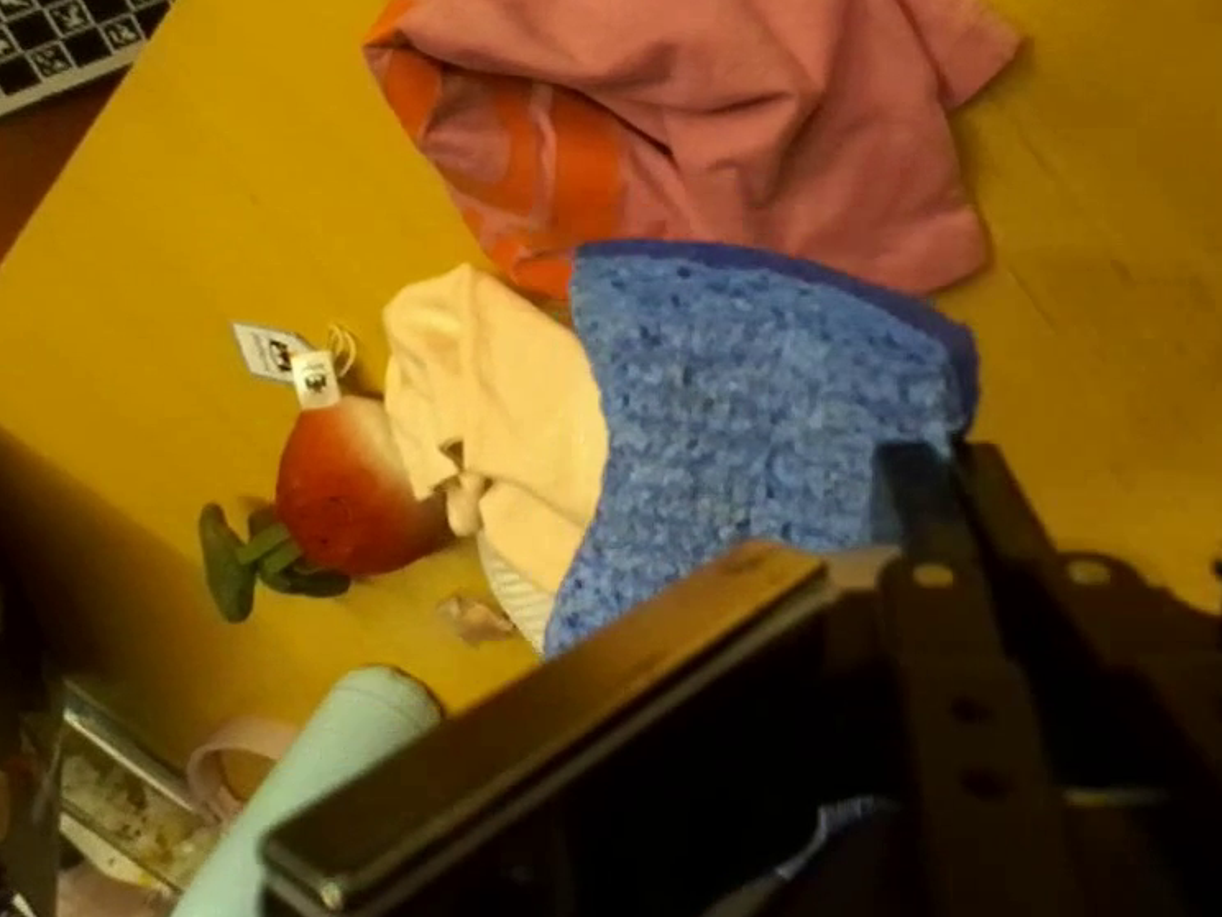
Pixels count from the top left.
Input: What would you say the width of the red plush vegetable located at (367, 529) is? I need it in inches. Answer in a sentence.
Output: The real-world width of the red plush vegetable located at (367, 529) is close to 2.3 inches.
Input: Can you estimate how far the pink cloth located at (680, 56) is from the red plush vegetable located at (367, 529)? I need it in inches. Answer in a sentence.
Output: In the real scene, the red plush vegetable located at (367, 529) and the pink cloth located at (680, 56) are separated by 11.4 inches, point to point.
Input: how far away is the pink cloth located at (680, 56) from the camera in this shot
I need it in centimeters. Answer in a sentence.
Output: The camera sees the pink cloth located at (680, 56) at a depth of 34.3 centimeters.
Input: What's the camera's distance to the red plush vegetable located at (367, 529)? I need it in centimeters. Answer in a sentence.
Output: From the lens, the red plush vegetable located at (367, 529) is about 53.8 centimeters away.
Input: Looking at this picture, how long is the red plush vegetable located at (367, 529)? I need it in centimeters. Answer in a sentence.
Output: At full length, the red plush vegetable located at (367, 529) measures close to 8.4 centimeters.
